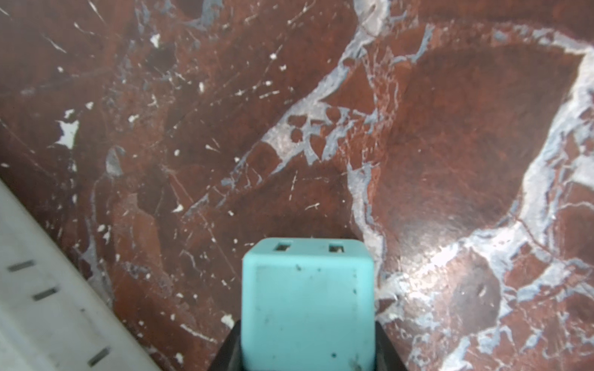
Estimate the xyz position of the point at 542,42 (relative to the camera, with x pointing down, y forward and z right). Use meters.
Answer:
(-0.046, 0.082, 0.084)

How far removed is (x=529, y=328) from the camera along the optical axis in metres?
0.087

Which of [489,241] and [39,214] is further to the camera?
[39,214]

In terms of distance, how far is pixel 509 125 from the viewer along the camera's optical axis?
0.085 m

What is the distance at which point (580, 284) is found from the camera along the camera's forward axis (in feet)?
0.274

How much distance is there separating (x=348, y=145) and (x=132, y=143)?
0.087m

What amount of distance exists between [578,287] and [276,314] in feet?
0.356

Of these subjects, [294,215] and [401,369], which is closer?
[401,369]

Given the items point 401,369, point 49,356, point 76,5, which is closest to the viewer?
point 401,369

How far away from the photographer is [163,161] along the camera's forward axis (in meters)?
0.106

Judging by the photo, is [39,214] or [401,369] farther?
[39,214]

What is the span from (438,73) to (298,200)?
66 millimetres

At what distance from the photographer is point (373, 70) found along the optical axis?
91mm

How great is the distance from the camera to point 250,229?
0.334 ft

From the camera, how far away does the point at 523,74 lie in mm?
84

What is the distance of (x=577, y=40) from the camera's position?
80 millimetres

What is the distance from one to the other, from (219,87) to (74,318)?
0.098 m

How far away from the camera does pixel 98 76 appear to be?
10.8 cm

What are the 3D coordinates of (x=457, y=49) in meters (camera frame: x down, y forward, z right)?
(-0.045, 0.087, 0.057)

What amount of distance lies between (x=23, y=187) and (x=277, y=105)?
0.377ft

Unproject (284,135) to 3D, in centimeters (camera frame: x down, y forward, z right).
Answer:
(-1.8, 9.8, -0.4)

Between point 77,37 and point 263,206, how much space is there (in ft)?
0.320

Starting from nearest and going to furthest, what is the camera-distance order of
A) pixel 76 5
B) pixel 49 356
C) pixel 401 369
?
pixel 401 369 → pixel 49 356 → pixel 76 5
